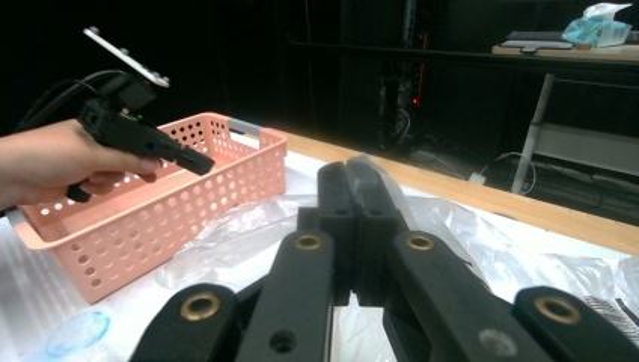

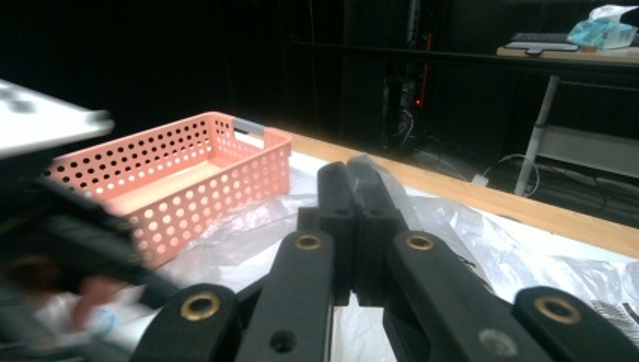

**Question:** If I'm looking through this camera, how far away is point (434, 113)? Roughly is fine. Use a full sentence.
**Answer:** The z-distance from the camera to point (434, 113) is 7ft.

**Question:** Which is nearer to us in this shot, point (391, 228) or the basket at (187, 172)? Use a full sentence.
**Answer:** Point (391, 228) and the basket at (187, 172) differ in depth, and the closer of them is point (391, 228).

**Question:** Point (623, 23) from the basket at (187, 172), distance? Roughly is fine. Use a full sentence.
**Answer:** A string stretched from point (623, 23) to the basket at (187, 172) would measure 4ft.

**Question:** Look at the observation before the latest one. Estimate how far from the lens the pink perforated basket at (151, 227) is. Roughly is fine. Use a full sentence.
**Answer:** Measured from the camera, the pink perforated basket at (151, 227) is 1ft away.

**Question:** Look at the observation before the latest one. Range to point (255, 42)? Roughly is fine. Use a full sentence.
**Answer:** The distance between the lens and point (255, 42) is 5ft.

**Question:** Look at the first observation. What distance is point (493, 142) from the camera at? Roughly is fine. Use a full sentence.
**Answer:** The camera is separated from point (493, 142) by 6ft.

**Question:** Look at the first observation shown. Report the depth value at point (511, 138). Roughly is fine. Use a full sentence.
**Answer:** The camera sees point (511, 138) at a depth of 5ft.

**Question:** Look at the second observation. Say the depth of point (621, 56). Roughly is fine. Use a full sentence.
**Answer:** Point (621, 56) is at a depth of 3ft.

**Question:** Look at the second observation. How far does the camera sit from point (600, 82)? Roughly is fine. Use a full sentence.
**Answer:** Point (600, 82) lies at roughly 4ft from the camera.

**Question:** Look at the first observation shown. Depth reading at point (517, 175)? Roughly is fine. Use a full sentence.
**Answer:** The depth at point (517, 175) is 5ft.

